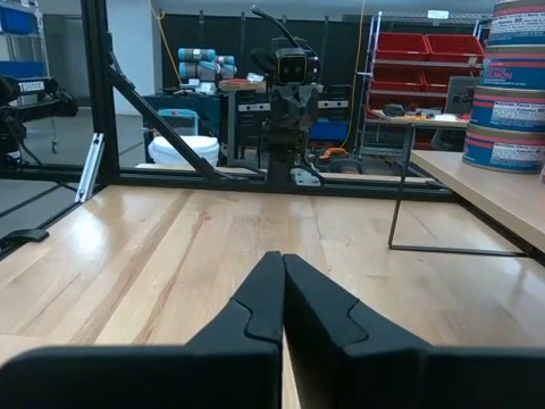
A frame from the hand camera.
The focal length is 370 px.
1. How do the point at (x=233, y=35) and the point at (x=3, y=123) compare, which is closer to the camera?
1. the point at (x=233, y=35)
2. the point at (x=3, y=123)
2. the point at (x=3, y=123)
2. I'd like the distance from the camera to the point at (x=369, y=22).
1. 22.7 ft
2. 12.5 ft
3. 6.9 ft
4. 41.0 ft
2. 12.5 ft
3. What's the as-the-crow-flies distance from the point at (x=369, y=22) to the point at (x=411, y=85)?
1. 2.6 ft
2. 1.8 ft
1. 2.6 ft
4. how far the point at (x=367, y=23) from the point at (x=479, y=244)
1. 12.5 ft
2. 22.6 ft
1. 12.5 ft
